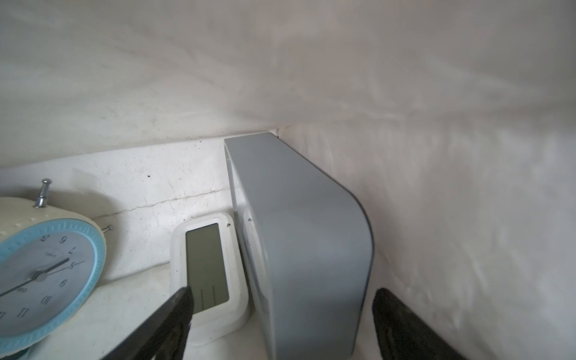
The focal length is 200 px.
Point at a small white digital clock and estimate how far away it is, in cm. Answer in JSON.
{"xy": [207, 265], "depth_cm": 17.3}
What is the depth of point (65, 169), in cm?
17.0
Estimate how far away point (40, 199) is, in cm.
16.1
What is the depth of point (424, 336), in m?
0.065
